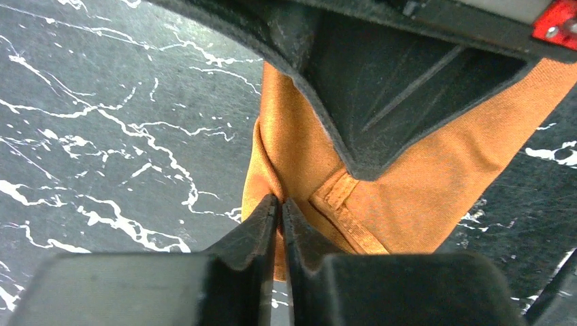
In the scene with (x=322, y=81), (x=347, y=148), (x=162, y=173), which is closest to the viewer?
(x=322, y=81)

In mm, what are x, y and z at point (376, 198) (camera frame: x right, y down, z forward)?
(47, 16, 147)

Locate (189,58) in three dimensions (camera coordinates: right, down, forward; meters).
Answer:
(-0.048, -0.056, 0.151)

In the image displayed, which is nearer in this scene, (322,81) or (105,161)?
(322,81)

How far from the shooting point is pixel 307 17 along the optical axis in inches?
2.61

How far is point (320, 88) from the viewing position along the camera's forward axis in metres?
0.086

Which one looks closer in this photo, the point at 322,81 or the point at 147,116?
the point at 322,81

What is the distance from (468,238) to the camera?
0.507 ft

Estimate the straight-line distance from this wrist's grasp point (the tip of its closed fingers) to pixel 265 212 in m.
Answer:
0.034

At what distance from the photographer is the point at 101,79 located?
0.545ft

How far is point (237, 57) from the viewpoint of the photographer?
14.6cm

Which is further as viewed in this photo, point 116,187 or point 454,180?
point 116,187

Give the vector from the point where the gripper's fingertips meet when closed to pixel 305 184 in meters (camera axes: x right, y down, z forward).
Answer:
(0.014, -0.008, 0.003)

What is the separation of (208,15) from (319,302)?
5.5 cm

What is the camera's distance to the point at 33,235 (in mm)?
226

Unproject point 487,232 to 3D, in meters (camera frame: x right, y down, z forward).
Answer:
(0.106, 0.035, 0.151)

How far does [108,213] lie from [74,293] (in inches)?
7.81

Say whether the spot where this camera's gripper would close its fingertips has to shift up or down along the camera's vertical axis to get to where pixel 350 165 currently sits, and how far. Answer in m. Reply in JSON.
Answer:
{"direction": "up", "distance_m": 0.018}

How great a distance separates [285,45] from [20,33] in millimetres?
186

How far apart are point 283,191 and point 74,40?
0.143m

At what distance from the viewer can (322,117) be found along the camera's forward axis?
96 mm

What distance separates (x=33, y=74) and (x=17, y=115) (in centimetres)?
3.4

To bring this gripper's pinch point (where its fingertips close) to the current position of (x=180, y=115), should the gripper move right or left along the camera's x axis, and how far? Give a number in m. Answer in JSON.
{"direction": "left", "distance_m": 0.055}

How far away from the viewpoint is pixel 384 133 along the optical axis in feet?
0.370

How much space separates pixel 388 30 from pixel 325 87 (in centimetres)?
2.3

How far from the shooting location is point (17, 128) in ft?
0.628

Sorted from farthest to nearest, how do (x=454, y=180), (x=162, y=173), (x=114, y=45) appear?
(x=162, y=173), (x=114, y=45), (x=454, y=180)
